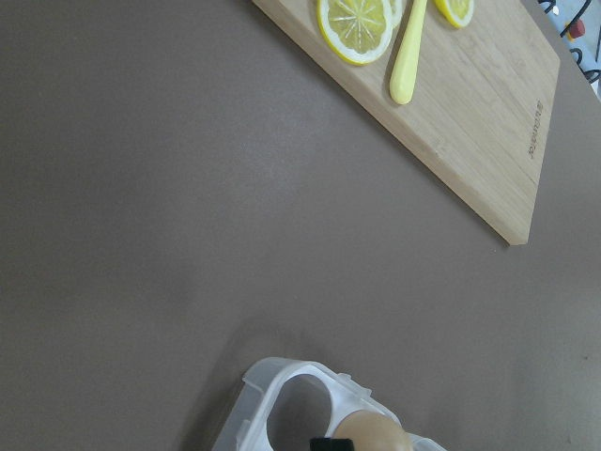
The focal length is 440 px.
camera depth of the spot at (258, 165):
262 millimetres
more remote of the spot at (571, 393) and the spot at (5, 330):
The spot at (571, 393)
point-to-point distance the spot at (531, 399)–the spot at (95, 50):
459 millimetres
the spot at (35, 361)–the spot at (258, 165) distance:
150 millimetres
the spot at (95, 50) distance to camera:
214 millimetres
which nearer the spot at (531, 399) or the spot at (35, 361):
The spot at (35, 361)
